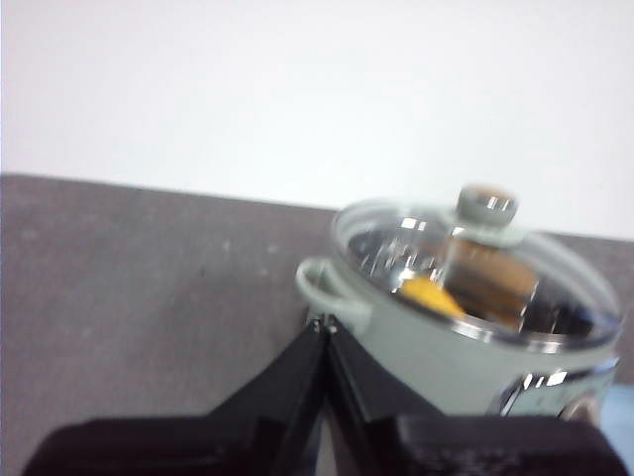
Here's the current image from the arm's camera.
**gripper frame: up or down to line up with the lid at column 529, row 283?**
down

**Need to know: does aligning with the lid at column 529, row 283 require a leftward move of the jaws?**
no

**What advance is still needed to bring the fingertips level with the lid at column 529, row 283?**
28.5 cm

